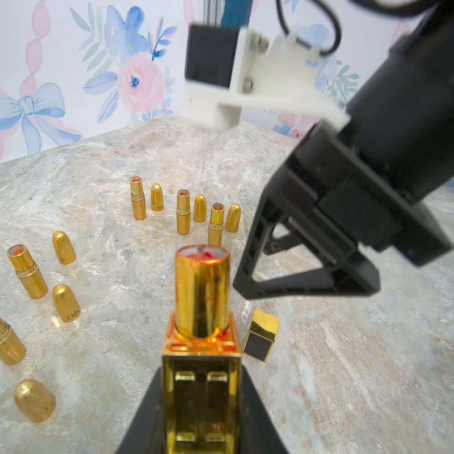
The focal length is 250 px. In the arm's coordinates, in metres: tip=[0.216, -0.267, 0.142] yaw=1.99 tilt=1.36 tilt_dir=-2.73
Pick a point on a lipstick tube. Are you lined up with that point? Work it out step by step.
Lipstick tube: at (28, 273)
Where the gripper would land if lowered vertically: (201, 373)
Error right in the image ~ -0.171 m
Error up in the image ~ 0.131 m
Image right, in the arm's axes = (cos(yaw), sin(yaw)) = (cos(1.99), sin(1.99)) = (-0.407, 0.913)
Image up, in the arm's axes = (-sin(yaw), cos(yaw)) = (-0.913, -0.407)
Move = error right * image right + error up * image up = -0.171 * (-0.407, 0.913) + 0.131 * (-0.913, -0.407) = (-0.050, -0.209) m
Goal = tip + move = (0.216, -0.267) + (-0.050, -0.209) = (0.166, -0.476) m
Distance to move = sqrt((-0.050)**2 + (-0.209)**2) = 0.215 m
Lined up (within 0.02 m)? 0.215 >= 0.02, so no
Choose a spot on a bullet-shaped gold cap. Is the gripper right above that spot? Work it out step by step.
Bullet-shaped gold cap: at (33, 398)
Where the gripper would land if lowered vertically: (201, 373)
Error right in the image ~ -0.117 m
Error up in the image ~ 0.028 m (measured parallel to the ground, though from here the point appears below the landing spot)
Image right, in the arm's axes = (cos(yaw), sin(yaw)) = (cos(1.99), sin(1.99)) = (-0.407, 0.913)
Image up, in the arm's axes = (-sin(yaw), cos(yaw)) = (-0.913, -0.407)
Move = error right * image right + error up * image up = -0.117 * (-0.407, 0.913) + 0.028 * (-0.913, -0.407) = (0.022, -0.118) m
Goal = tip + move = (0.216, -0.267) + (0.022, -0.118) = (0.238, -0.385) m
Distance to move = sqrt(0.022**2 + (-0.118)**2) = 0.120 m
Lined up (within 0.02 m)? 0.120 >= 0.02, so no
